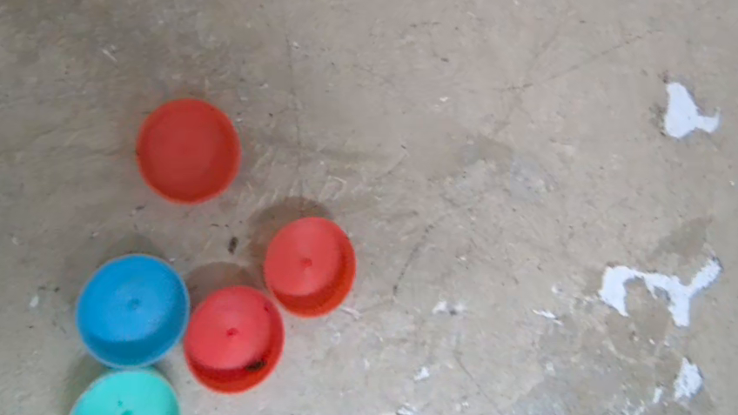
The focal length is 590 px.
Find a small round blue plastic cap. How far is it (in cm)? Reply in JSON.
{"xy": [130, 305], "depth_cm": 15.1}
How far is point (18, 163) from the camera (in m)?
0.15
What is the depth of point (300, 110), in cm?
17.5
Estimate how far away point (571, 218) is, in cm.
21.0
